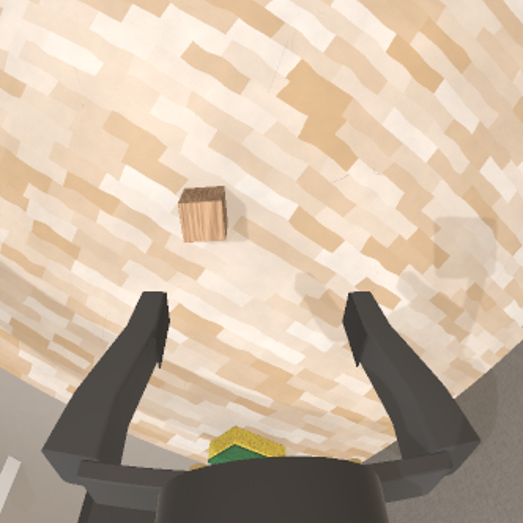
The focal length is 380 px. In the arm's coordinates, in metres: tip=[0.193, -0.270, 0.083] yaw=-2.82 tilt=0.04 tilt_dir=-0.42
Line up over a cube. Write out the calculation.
Cube: pixel (204, 215)
Where the gripper would land: (253, 186)
Gap right in the picture ≈ -0.034 m
Gap up in the picture ≈ -0.011 m
Picture right, in the arm's axes = (cos(yaw), sin(yaw)) = (cos(-2.82), sin(-2.82)) = (-0.949, -0.316)
Picture up, in the arm's axes = (-sin(yaw), cos(yaw)) = (0.316, -0.949)
Move = gap right × picture right + gap up × picture up = -0.034 × (-0.949, -0.316) + (-0.011) × (0.316, -0.949) = (0.029, 0.021) m
Goal = tip + move = (0.193, -0.270) + (0.029, 0.021) = (0.222, -0.249) m
Distance to move = √(0.029² + 0.021²) = 0.036 m
Lined up before the move (within 0.02 m)? 0.036 ≥ 0.02, so no
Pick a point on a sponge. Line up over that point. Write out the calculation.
Sponge: pixel (241, 446)
Where the gripper would land: (253, 186)
Gap right in the picture ≈ -0.002 m
Gap up in the picture ≈ -0.305 m
Picture right, in the arm's axes = (cos(yaw), sin(yaw)) = (cos(-2.82), sin(-2.82)) = (-0.949, -0.316)
Picture up, in the arm's axes = (-sin(yaw), cos(yaw)) = (0.316, -0.949)
Move = gap right × picture right + gap up × picture up = -0.002 × (-0.949, -0.316) + (-0.305) × (0.316, -0.949) = (-0.094, 0.290) m
Goal = tip + move = (0.193, -0.270) + (-0.094, 0.290) = (0.099, 0.020) m
Distance to move = √((-0.094)² + 0.290²) = 0.305 m
Lined up before the move (within 0.02 m)? 0.305 ≥ 0.02, so no
